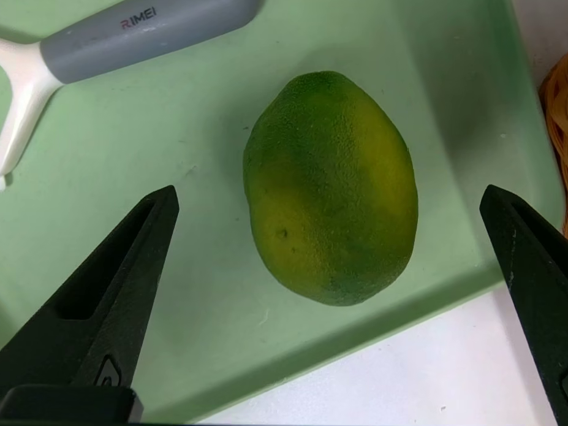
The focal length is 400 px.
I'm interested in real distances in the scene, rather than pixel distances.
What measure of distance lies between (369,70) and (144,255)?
0.131 m

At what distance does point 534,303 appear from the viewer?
9.6 centimetres

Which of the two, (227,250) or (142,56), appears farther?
(227,250)

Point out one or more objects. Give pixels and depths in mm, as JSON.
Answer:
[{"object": "peeler", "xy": [51, 60], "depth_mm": 153}, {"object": "green fruit", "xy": [331, 189], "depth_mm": 123}, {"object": "green tray", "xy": [202, 262], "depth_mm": 190}]

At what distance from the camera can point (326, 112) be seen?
0.126m

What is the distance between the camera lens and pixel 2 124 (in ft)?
0.560

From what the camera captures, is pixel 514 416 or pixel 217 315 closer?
pixel 217 315

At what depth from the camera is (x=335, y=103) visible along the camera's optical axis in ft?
0.417

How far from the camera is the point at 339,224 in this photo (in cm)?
12.4

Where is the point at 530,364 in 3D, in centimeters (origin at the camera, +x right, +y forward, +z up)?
(14.1, 22.1, -8.6)

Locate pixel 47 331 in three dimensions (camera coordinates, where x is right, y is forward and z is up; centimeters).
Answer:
(-4.4, 7.5, -2.2)

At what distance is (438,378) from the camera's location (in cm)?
21.7

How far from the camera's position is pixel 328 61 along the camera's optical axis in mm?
177

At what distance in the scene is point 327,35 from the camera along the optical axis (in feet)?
0.575

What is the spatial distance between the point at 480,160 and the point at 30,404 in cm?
19.4

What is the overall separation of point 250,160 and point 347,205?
0.124 feet

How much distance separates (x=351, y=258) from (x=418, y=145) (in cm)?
8.7

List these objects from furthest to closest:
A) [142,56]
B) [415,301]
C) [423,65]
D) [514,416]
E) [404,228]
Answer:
[514,416] → [415,301] → [423,65] → [142,56] → [404,228]
